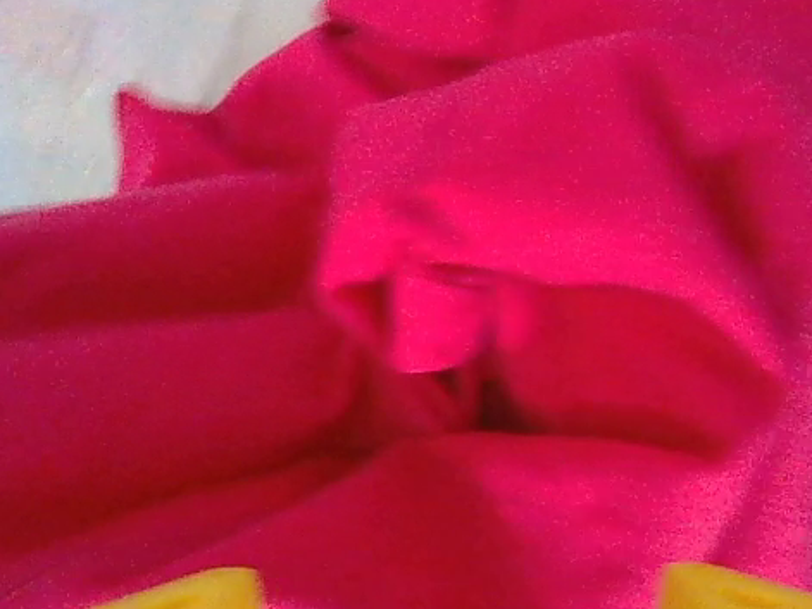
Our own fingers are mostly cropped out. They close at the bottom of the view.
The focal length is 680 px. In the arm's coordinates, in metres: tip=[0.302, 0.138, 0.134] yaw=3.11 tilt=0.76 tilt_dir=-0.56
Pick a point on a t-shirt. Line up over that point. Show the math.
T-shirt: at (561, 361)
Spot straight below the gripper: (665, 478)
Offset right in the image ≈ -0.030 m
Offset up in the image ≈ 0.023 m
Image right, in the arm's axes = (cos(yaw), sin(yaw)) = (cos(3.11), sin(3.11)) = (-1.000, 0.032)
Image up, in the arm's axes = (-sin(yaw), cos(yaw)) = (-0.032, -1.000)
Move = offset right × image right + offset up × image up = -0.030 × (-1.000, 0.032) + 0.023 × (-0.032, -1.000) = (0.029, -0.024) m
New position = tip + move = (0.302, 0.138) + (0.029, -0.024) = (0.331, 0.114) m
Distance to move = √(0.029² + (-0.024)²) = 0.038 m
Lined up already (within 0.02 m)? 0.038 ≥ 0.02, so no
